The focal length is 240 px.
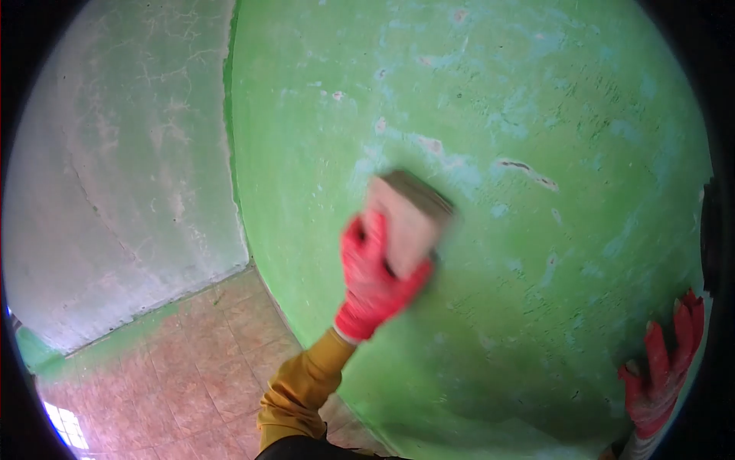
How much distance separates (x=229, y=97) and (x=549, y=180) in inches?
46.24

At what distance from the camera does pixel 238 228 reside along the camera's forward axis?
4.821 feet

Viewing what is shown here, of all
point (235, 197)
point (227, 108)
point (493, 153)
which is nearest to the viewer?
point (493, 153)

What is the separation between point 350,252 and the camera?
300 mm

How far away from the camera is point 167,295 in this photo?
4.367 feet

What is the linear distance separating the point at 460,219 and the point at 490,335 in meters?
0.155

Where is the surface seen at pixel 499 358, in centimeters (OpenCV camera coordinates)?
(18.3, 16.1, 24.2)

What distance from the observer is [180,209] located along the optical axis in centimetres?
105.0

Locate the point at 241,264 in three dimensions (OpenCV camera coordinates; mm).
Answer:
(-979, 223, 1727)

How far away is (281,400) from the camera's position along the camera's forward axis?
256 mm

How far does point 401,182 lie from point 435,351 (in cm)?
27.9

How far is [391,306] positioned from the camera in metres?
0.275

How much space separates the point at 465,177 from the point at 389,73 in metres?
0.152

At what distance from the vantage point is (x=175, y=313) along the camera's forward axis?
4.658 feet

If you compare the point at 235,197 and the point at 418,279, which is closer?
the point at 418,279

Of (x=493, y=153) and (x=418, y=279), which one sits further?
(x=418, y=279)

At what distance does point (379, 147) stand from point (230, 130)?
104.4 cm

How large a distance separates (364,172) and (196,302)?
75.16 inches

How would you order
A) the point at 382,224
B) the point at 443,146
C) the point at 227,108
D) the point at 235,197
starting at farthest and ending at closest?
the point at 235,197 > the point at 227,108 > the point at 382,224 > the point at 443,146

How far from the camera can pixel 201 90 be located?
0.692 metres

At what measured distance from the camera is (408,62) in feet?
0.663

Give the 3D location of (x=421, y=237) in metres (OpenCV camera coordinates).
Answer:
(0.062, 0.001, 0.238)

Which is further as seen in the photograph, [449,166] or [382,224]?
[382,224]
